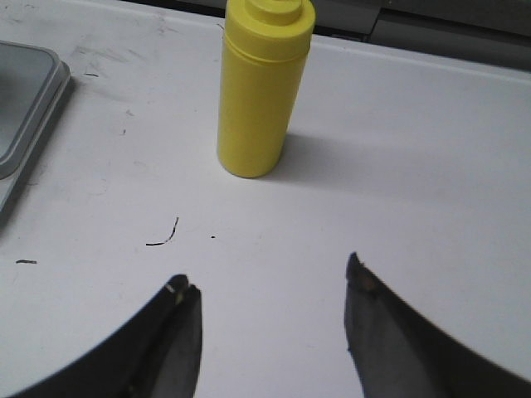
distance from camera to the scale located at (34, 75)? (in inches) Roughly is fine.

That's 15 inches.

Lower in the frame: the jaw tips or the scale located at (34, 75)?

In the frame, the jaw tips appear lower than the scale located at (34, 75).

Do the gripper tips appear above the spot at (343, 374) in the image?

Yes.

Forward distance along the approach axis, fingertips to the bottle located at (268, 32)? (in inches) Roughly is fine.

Around 7 inches forward.

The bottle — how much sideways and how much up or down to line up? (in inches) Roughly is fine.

Approximately 0 inches to the left and 3 inches up.

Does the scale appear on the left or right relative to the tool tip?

That's left.

